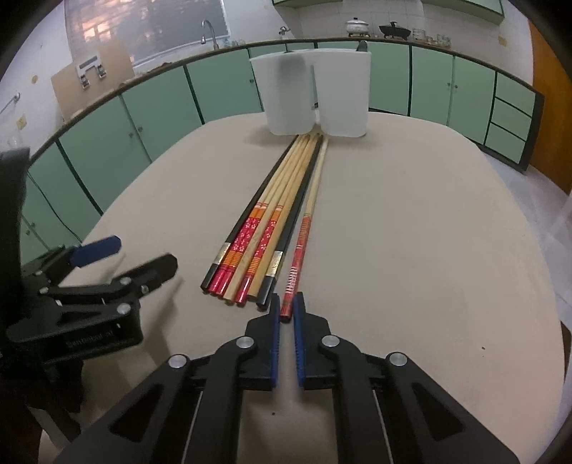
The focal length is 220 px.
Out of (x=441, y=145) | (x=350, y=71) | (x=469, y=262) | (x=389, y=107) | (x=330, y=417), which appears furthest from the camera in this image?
(x=389, y=107)

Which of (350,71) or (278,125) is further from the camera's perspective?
(278,125)

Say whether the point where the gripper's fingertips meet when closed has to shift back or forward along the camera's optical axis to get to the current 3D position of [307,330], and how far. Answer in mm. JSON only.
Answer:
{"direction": "back", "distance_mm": 42}

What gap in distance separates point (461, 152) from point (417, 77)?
5.696ft

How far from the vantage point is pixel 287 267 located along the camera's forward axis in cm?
14.7

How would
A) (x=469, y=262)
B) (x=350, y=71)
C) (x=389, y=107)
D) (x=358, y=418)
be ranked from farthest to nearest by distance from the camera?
(x=389, y=107), (x=350, y=71), (x=469, y=262), (x=358, y=418)

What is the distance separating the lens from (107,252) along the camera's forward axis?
160mm

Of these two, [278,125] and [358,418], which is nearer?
[358,418]

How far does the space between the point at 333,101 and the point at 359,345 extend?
0.864 feet

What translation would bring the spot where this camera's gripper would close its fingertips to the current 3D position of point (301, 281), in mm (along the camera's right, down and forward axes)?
(9, -12, 8)

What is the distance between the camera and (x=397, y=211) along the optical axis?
0.163 m

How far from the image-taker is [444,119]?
1.243m

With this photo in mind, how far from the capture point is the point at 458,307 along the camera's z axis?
10.3 centimetres

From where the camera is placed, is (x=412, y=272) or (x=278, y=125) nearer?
(x=412, y=272)

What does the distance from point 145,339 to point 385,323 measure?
0.160 m

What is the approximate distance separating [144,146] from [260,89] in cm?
118.0

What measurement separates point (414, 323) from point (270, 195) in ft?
0.506

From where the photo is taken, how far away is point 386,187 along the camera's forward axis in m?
0.185

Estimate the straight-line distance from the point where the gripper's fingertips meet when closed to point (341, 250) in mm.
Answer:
52

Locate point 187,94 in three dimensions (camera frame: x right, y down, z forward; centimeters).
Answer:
(-61.6, -93.0, 103.0)

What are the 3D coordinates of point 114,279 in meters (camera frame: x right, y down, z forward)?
(-0.096, 0.021, 0.094)

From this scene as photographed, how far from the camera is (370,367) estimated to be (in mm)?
66

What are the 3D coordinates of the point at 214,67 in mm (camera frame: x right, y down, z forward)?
(-468, -1149, 1038)

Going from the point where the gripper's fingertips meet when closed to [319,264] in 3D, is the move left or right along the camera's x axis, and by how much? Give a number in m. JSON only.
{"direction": "right", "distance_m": 0.021}

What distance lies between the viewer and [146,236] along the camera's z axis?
0.196 metres

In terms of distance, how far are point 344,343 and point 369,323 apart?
4.5 cm

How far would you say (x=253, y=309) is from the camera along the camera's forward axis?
0.130 metres
